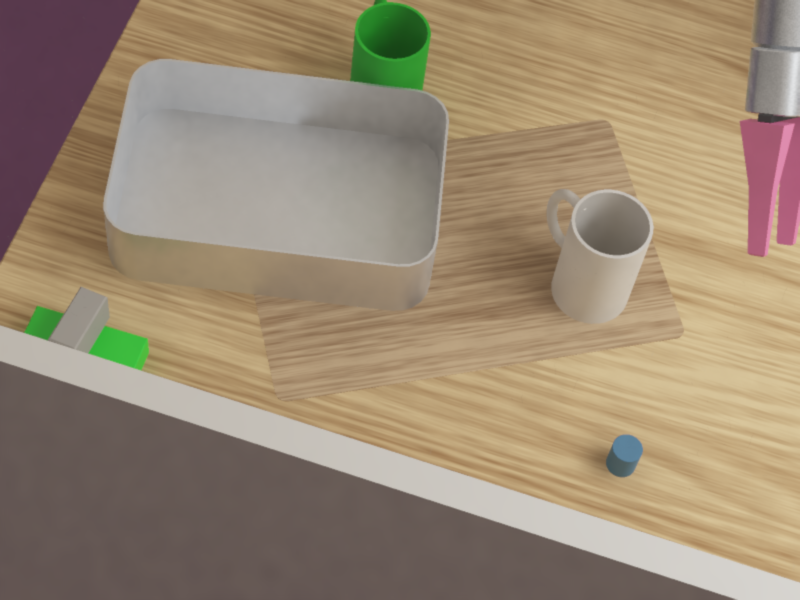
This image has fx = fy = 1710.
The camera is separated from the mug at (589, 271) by 1.5 m.
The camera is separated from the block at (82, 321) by 1.5 m.
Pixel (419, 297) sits 1.6 m from the camera.
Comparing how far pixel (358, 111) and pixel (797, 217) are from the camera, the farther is pixel (358, 111).
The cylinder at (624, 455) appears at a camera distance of 1.5 m.
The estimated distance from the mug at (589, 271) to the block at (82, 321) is 0.4 m.
